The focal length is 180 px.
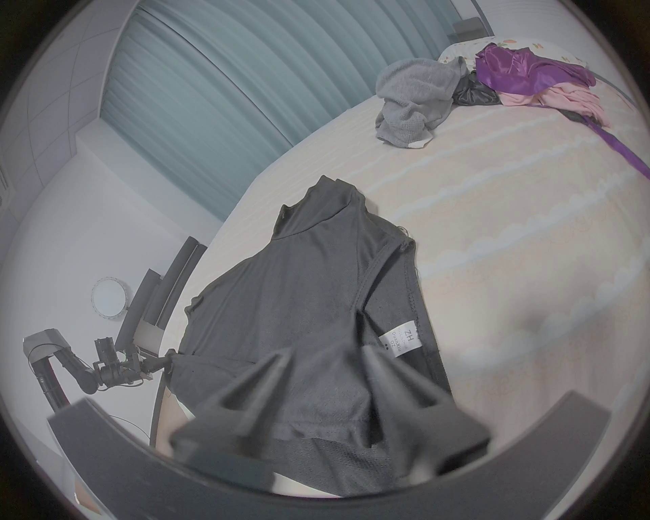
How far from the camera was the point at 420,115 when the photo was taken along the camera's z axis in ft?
0.646

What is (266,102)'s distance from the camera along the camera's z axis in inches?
41.97

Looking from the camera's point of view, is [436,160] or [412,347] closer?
[412,347]

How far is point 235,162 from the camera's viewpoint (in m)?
1.546

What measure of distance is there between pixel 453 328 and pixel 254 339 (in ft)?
0.693

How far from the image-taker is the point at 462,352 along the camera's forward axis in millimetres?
87

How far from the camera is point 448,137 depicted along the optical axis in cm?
20.0

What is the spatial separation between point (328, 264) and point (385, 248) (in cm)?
6.9

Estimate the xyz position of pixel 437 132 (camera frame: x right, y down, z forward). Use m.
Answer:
(0.189, -0.213, 0.223)

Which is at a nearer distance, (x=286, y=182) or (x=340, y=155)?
(x=340, y=155)

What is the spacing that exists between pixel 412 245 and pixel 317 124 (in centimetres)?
148.7

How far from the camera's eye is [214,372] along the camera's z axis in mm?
214

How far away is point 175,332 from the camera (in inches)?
19.77

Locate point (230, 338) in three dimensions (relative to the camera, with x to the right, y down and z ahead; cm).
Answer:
(-14.4, 12.2, 23.6)

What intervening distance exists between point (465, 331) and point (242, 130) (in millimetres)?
1873

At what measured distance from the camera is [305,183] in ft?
1.402

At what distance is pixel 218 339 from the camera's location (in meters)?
0.258

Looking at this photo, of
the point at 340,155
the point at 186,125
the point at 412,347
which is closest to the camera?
the point at 412,347

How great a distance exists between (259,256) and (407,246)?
26.6 cm

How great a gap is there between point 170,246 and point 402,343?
102.80 inches

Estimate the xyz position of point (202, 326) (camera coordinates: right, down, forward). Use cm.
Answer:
(-27.7, 15.2, 33.4)

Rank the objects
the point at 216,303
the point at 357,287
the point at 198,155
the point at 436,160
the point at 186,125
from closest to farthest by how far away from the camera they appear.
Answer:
the point at 357,287 < the point at 436,160 < the point at 216,303 < the point at 186,125 < the point at 198,155

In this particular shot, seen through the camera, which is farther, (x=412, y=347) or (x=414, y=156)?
(x=414, y=156)
